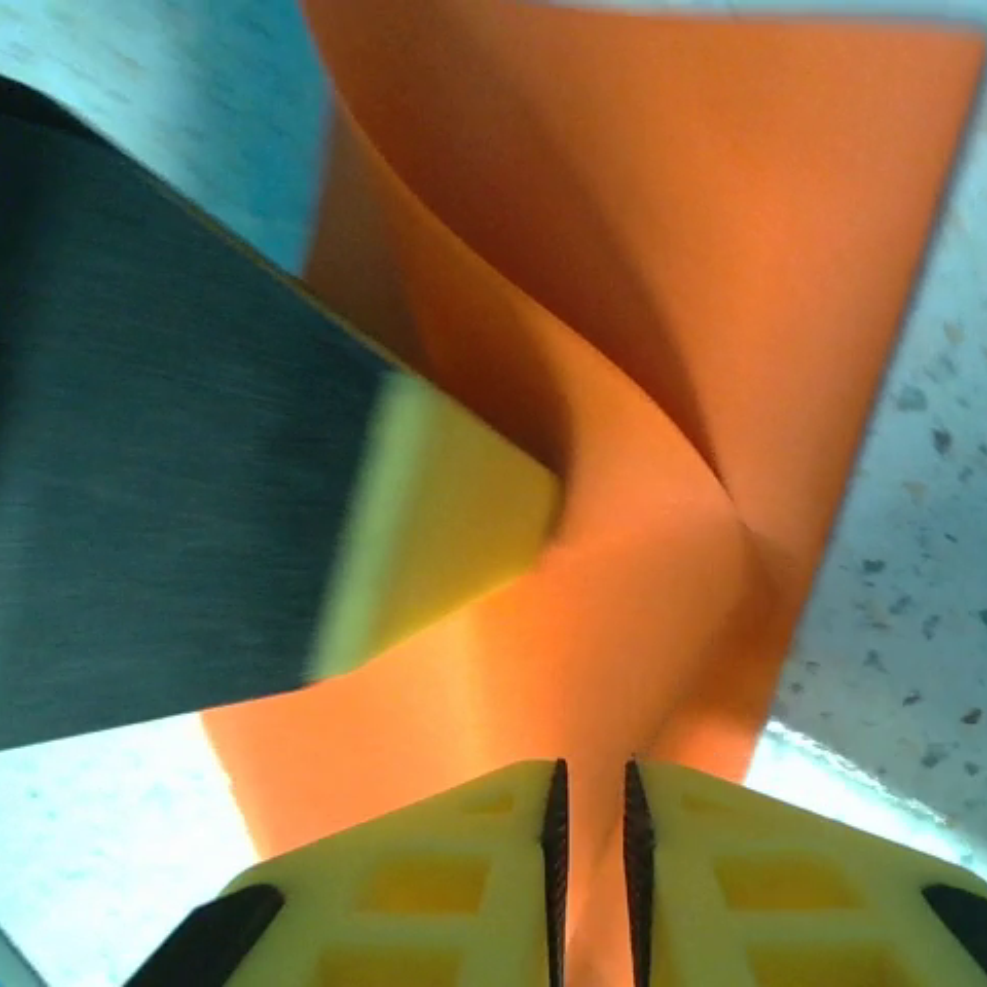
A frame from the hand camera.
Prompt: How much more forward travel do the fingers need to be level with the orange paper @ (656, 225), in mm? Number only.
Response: 39

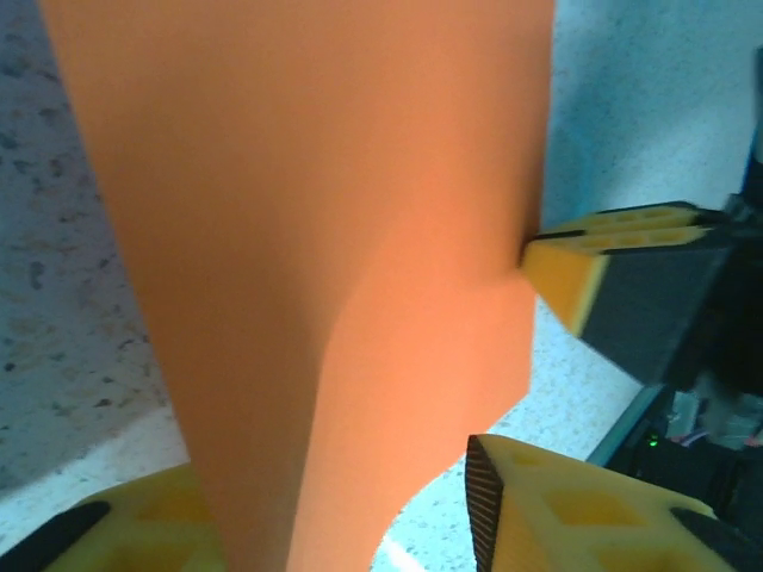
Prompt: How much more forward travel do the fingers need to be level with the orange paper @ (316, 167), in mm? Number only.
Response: 47

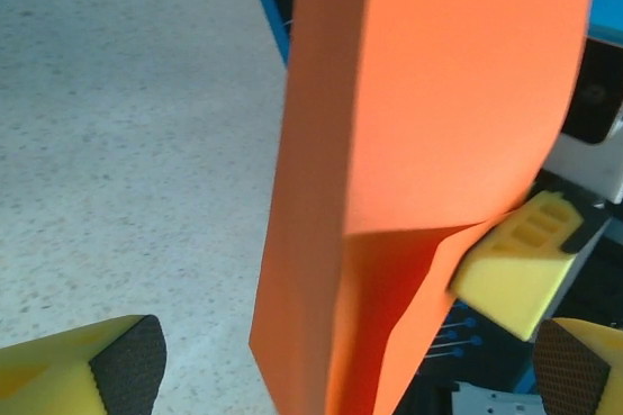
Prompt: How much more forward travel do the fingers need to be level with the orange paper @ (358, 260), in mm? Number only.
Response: 16

